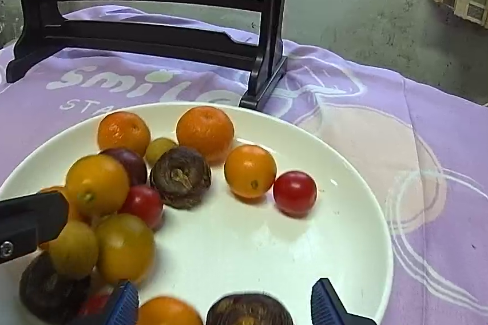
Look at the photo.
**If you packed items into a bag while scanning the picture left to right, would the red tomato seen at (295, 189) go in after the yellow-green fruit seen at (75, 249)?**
yes

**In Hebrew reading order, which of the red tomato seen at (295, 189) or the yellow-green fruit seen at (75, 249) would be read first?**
the red tomato

